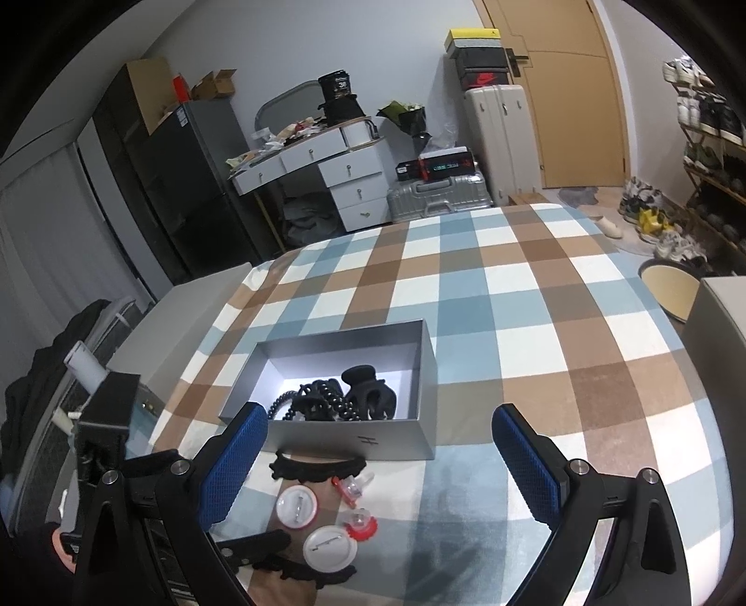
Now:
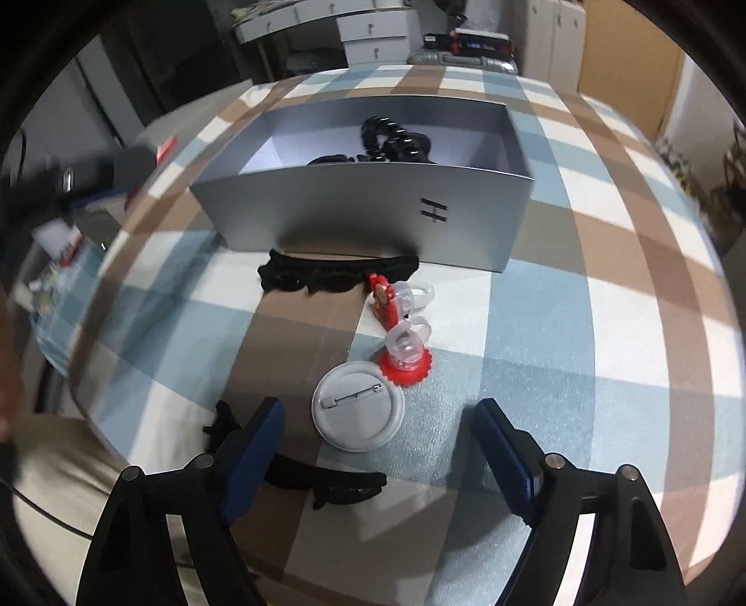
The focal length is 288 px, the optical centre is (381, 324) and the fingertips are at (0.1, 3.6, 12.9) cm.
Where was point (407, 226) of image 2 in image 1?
[354, 446]
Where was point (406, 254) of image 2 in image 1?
[357, 459]
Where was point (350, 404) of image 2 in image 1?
[325, 547]
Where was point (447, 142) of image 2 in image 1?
[392, 356]
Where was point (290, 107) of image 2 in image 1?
[276, 341]
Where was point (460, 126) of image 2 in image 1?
[398, 343]
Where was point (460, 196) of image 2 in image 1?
[381, 433]
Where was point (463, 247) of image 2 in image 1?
[395, 453]
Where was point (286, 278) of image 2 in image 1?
[285, 474]
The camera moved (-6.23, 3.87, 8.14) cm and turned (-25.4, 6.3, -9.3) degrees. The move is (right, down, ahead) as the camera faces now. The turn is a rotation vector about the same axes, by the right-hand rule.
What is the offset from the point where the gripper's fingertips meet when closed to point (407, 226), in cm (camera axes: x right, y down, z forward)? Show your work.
In image 1: (354, 446)
Lens distortion: small
Corrected for the turn = (354, 446) rotated by (25.4, -6.3, 9.3) degrees = (316, 305)
Disparity in x = 316 - 407 = -91 px
Pixels from centre = 316 - 381 = -65 px
Depth = (focal length * move right - pixels from centre * move ahead) / disparity = (288 * (-6.23) - (-65) * 8.14) / (-91) = (-1794.24 - (-529.1)) / (-91) = -1265.14 / (-91) = 13.9 cm
Right of the camera ~ 1.3 cm
Down from the camera ~ -4.9 cm
From the fingertips = (right, down, depth) - fingertips = (1.3, -4.9, 13.9) - (0.1, 3.6, 12.9) = (1.2, -8.5, 1.0) cm
Between the fingers? no
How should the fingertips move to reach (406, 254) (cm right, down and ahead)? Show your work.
In image 1: (357, 459)
Lens distortion: small
Corrected for the turn = (357, 459) rotated by (25.4, -6.3, 9.3) degrees = (318, 316)
Disparity in x = 318 - 406 = -88 px
Pixels from centre = 318 - 381 = -63 px
Depth = (focal length * move right - pixels from centre * move ahead) / disparity = (288 * (-6.23) - (-63) * 8.14) / (-88) = (-1794.24 - (-512.82)) / (-88) = -1281.42 / (-88) = 14.6 cm
Right of the camera = (x - centre x) * depth / focal length = (406 - 381) * 14.6 / 288 = 1.3 cm
Down from the camera = (y - centre y) * depth / focal length = (254 - 324) * 14.6 / 288 = -3.5 cm
From the fingertips = (right, down, depth) - fingertips = (1.3, -3.5, 14.6) - (0.1, 3.6, 12.9) = (1.2, -7.1, 1.7) cm
Between the fingers? no
